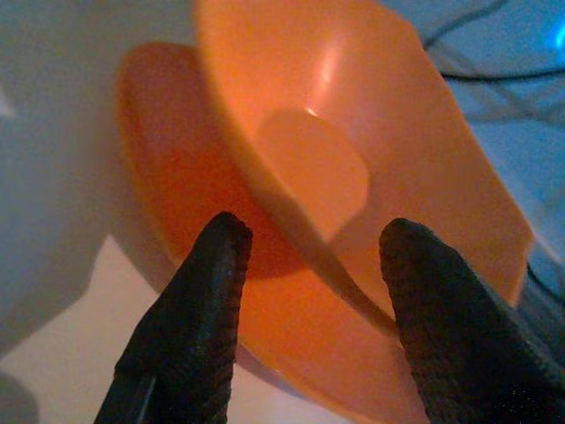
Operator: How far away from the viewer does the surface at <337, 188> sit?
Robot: 19.3 cm, roughly.
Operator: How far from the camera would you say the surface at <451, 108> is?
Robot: Somewhere near 20.3 cm.
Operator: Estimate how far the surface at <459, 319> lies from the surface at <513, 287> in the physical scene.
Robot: I'd say 12.8 cm.
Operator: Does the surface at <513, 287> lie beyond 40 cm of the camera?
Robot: No.
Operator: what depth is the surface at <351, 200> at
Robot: Somewhere near 19.4 cm.
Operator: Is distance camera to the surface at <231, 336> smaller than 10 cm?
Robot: Yes.
